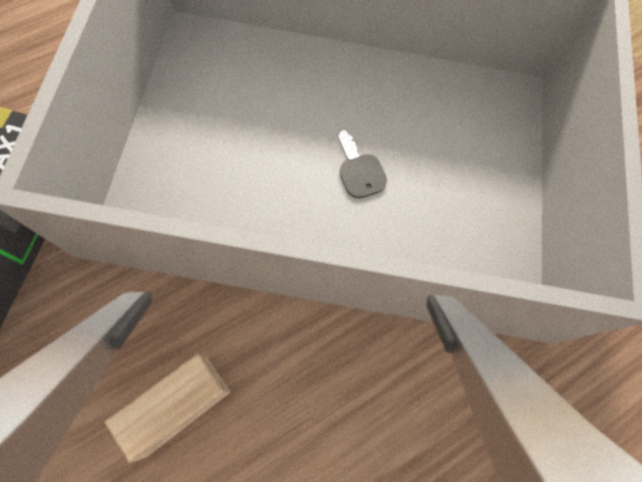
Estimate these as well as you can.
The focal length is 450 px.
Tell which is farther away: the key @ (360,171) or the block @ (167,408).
Comparing the block @ (167,408) and the key @ (360,171), the more distant object is the key.
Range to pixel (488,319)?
Pixel (488,319) lies at roughly 24.3 cm from the camera.
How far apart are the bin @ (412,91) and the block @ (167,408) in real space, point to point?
Taking depth into account, the bin @ (412,91) and the block @ (167,408) are 25.6 cm apart.
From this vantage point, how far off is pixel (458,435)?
Pixel (458,435) lies at roughly 25.2 cm from the camera.
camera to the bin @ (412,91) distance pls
Measured from the camera, the bin @ (412,91) is 32.3 cm away.
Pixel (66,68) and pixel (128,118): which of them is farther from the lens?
Seen from the camera, of pixel (66,68) and pixel (128,118) the further one is pixel (128,118).
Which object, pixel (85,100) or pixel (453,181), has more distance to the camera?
Depth comparison of pixel (85,100) and pixel (453,181): the farther is pixel (453,181).
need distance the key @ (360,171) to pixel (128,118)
The 3D distance between the key @ (360,171) and pixel (128,118) comes to 15.5 cm.
